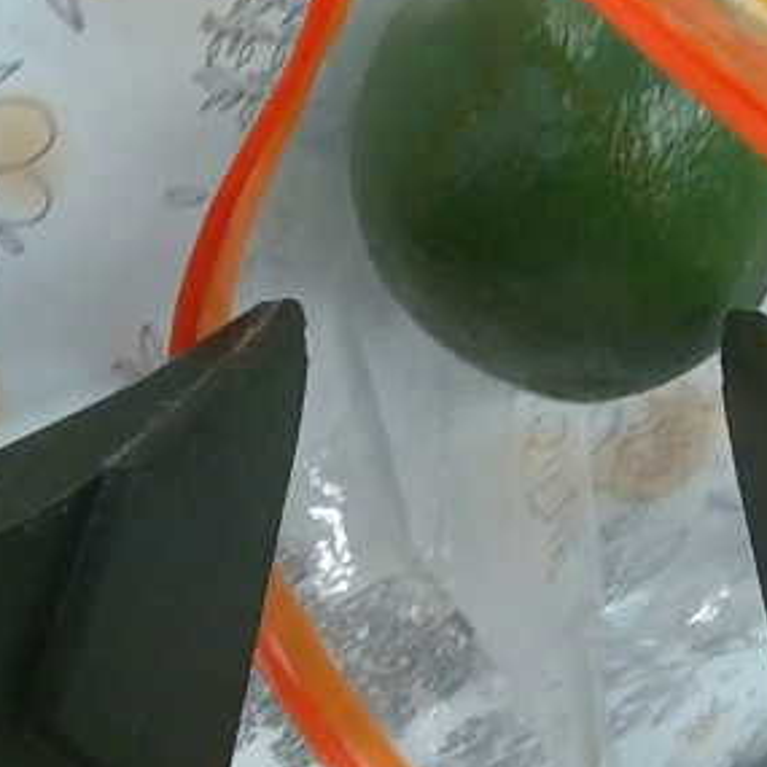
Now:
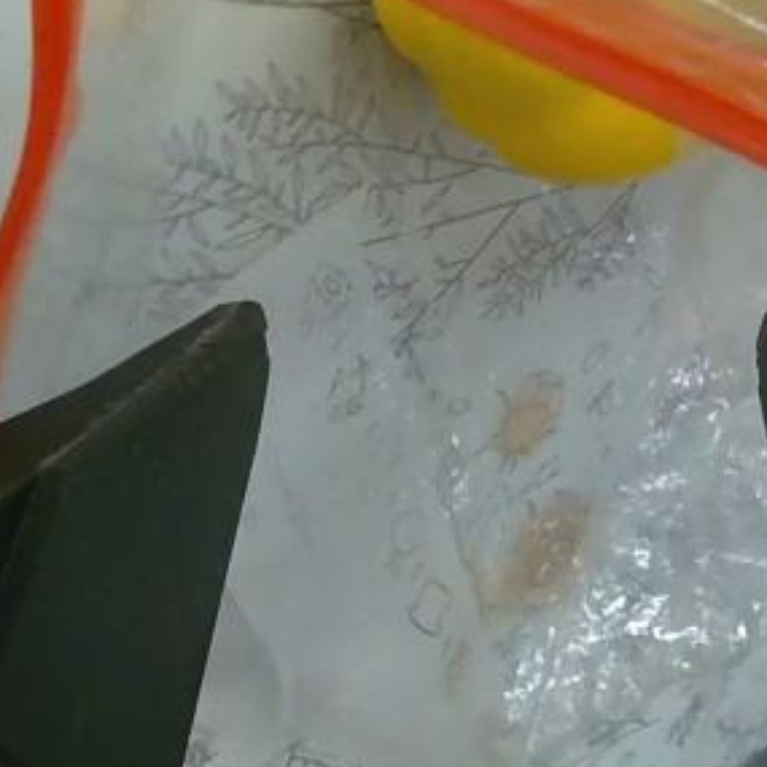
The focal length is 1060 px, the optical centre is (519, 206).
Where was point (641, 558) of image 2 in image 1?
hidden
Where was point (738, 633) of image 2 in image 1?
out of view
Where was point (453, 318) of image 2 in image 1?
hidden
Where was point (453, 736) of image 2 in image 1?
[549, 609]
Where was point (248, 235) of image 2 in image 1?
hidden
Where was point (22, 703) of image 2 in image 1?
on the gripper
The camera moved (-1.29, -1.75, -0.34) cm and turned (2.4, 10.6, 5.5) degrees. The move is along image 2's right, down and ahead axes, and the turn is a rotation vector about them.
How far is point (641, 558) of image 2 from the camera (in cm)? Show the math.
In image 1: hidden, so can't triangulate
Depth by eye ≈ 27.6 cm
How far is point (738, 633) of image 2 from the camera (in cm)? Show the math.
In image 1: out of view, so can't triangulate
Depth by eye ≈ 31.8 cm
